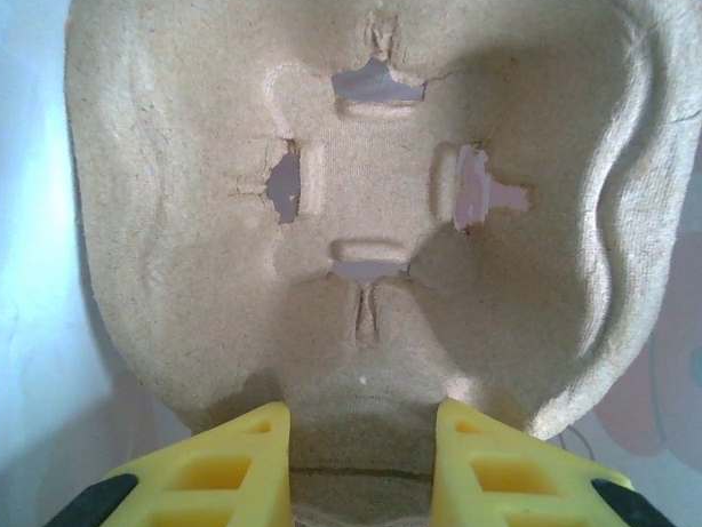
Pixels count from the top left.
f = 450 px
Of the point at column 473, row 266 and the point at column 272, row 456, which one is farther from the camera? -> the point at column 473, row 266
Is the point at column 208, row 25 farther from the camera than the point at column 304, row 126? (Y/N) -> N
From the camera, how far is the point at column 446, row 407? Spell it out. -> nine centimetres
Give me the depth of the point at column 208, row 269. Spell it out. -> ten centimetres
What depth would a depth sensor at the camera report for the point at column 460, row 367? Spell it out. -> nine centimetres
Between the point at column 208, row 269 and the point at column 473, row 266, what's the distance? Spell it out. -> six centimetres
